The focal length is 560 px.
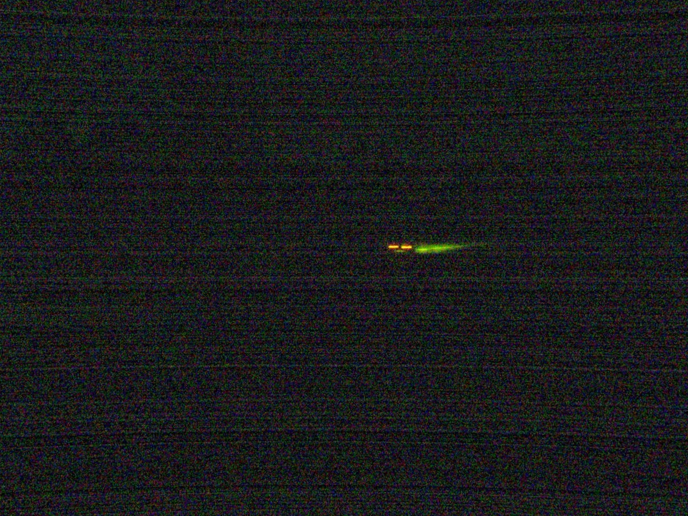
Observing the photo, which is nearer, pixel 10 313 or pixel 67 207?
pixel 10 313

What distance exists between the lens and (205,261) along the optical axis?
63.0ft

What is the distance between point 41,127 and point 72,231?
57994 mm

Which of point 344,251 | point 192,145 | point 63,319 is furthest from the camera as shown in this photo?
point 344,251

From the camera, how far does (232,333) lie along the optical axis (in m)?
6.32

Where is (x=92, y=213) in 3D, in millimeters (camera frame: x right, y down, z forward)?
(-9060, -1525, 19539)

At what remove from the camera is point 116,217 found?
19.1 metres

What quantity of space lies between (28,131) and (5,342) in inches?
2857

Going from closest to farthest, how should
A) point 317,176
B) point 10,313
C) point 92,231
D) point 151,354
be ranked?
point 151,354
point 10,313
point 92,231
point 317,176

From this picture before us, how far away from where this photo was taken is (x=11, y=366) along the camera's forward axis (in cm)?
753

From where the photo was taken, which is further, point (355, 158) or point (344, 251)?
point (355, 158)

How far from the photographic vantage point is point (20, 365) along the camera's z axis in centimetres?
744

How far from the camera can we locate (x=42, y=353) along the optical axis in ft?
24.5

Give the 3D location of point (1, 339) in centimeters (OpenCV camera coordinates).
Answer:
(-524, 119, 822)

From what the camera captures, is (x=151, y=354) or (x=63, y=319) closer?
(x=151, y=354)

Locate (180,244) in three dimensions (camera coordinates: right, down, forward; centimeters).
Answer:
(-595, -45, 1987)

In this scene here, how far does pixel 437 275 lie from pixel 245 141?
79.1ft

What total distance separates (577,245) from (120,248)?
63713 mm

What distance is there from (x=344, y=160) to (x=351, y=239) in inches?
774

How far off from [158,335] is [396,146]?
74108 mm

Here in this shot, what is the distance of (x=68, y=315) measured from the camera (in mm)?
7854

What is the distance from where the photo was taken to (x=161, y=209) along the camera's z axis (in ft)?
69.3

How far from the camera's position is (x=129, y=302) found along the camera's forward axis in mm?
8247
